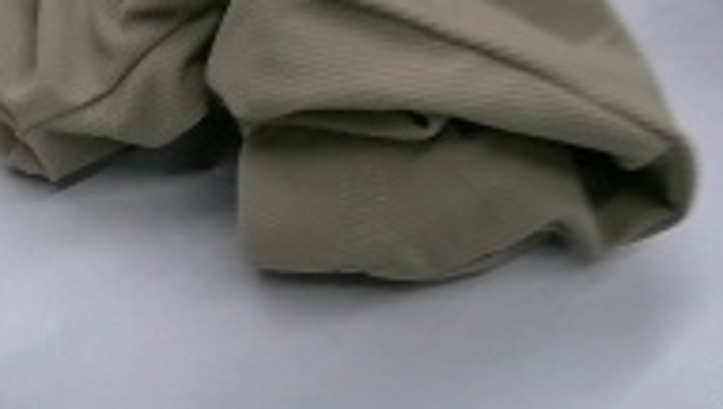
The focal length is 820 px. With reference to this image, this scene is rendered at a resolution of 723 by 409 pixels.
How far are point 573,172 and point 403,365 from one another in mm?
54

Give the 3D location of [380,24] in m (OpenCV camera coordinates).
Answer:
(0.003, -0.031, 0.150)

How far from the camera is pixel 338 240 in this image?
0.157 m

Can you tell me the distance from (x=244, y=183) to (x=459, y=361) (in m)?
0.053

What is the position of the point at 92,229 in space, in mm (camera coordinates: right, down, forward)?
(-55, 5, 164)

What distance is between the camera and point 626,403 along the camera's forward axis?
0.509ft

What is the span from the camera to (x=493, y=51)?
0.506 feet

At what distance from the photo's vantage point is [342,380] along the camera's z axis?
148 millimetres

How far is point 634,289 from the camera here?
17.7 centimetres

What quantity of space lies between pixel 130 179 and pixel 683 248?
0.403ft

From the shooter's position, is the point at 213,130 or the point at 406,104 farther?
the point at 213,130

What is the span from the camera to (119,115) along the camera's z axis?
16.1 centimetres

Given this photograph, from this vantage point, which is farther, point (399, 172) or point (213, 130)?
point (213, 130)

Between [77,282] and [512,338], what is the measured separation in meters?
0.085

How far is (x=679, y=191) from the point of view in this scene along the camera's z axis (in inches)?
6.71

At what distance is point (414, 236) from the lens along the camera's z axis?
0.159 metres

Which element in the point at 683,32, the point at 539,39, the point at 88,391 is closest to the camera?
the point at 88,391

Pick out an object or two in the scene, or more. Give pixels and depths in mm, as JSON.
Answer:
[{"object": "cloth", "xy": [251, 51], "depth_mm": 148}]
